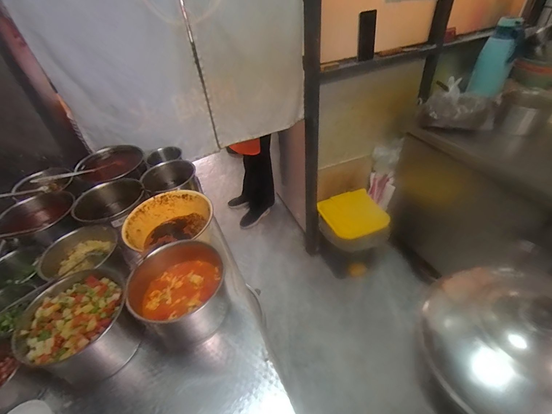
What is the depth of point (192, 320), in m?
0.499
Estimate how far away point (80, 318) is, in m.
0.452
